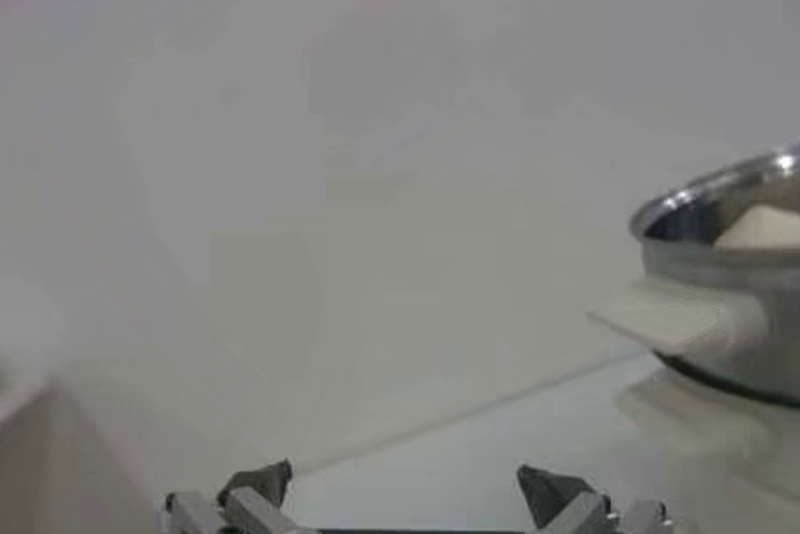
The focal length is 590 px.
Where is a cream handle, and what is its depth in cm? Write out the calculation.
Pixel: (681, 318)
Opposite edges: (604, 305), (765, 335)
Size in the image = √((765 − 604)² + (335 − 305)²) = 164 px
Physical size ≈ 7.9 cm
Depth = focal length × physical size / size in the image = 590 × 7.9 / 164 = 28.4 cm
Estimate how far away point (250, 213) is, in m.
0.595
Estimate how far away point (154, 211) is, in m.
0.584
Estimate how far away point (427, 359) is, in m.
0.654
